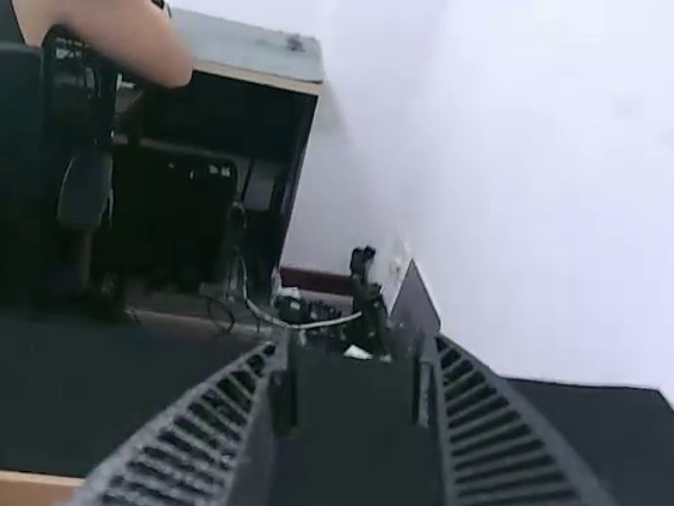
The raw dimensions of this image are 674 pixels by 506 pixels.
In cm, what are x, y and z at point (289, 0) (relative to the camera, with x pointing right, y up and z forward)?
(-12.7, 67.2, 167.9)

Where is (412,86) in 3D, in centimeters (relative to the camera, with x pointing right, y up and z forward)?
(17.2, 37.9, 143.2)

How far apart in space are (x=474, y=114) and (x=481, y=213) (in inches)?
7.09

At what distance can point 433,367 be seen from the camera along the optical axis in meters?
0.117

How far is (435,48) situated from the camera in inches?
51.30

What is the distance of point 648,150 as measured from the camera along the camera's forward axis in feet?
2.145

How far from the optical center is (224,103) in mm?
1727

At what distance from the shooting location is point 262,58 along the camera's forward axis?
1564mm

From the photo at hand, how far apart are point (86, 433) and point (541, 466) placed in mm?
419

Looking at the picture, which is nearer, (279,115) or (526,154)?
(526,154)

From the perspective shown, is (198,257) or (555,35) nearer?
(555,35)

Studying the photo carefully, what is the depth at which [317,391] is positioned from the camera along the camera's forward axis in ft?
1.755

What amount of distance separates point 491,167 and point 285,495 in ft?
2.312

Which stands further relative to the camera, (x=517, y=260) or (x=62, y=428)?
(x=517, y=260)

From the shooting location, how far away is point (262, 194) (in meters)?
1.867

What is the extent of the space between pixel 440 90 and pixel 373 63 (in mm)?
314

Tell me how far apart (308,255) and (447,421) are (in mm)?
1781

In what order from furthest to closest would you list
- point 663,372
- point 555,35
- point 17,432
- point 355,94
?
point 355,94, point 555,35, point 663,372, point 17,432

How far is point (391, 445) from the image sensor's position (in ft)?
1.648

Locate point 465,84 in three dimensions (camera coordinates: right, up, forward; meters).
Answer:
(0.230, 0.300, 1.125)

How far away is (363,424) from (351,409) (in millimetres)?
17

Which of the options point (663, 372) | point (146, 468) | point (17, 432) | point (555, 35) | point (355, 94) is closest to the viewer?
point (146, 468)

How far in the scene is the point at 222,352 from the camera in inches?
21.67
